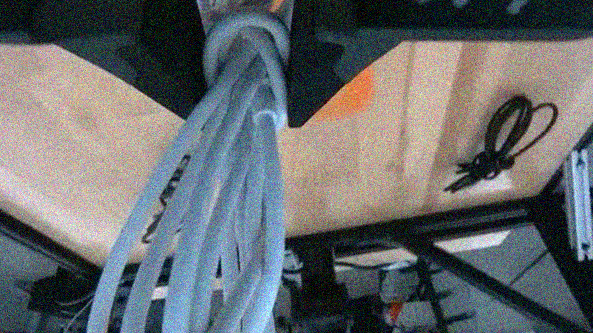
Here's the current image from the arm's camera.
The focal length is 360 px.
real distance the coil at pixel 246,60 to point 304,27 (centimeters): 2.5
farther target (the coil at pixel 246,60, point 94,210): point 94,210
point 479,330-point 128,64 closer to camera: point 128,64
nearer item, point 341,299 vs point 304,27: point 304,27
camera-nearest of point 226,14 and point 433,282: point 226,14
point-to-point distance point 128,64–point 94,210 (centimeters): 43.9
